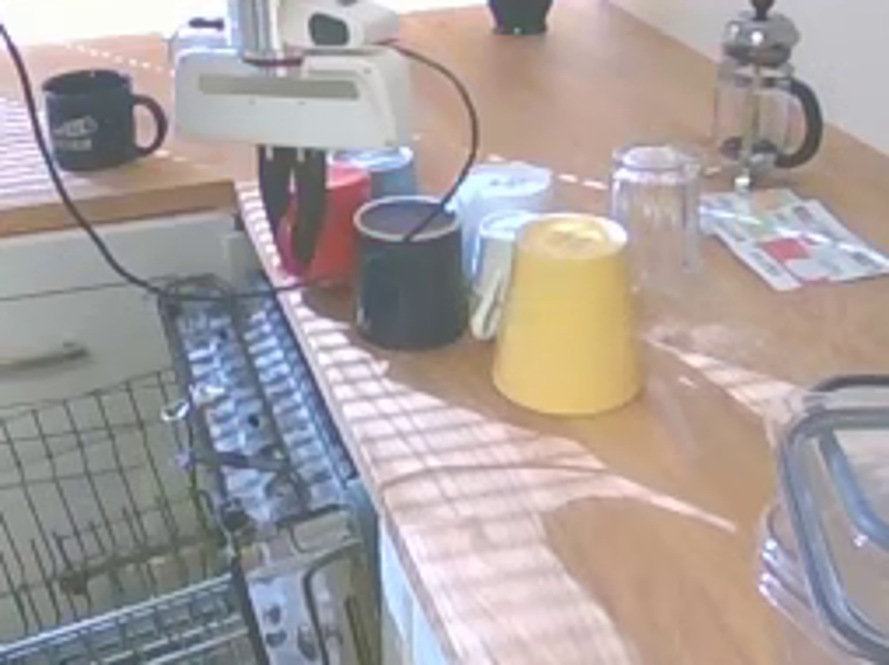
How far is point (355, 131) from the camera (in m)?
1.00
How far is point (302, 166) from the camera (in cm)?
104.6
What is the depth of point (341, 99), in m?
1.00
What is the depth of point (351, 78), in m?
0.99
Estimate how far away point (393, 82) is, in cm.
99.2
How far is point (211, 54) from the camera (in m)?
1.05
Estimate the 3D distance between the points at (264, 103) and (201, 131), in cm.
6.7
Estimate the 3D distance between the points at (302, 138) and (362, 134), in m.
0.05
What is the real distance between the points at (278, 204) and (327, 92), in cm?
10.7
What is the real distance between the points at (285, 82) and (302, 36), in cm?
5.3
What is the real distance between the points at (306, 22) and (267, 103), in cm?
8.3
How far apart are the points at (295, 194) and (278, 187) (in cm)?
1.6
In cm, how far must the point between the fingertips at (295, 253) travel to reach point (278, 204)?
4.5
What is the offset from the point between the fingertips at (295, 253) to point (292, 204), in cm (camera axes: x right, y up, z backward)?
-0.3, 3.9, 2.5
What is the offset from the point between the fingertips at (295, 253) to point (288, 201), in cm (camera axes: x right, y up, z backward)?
-0.6, 4.1, 2.5
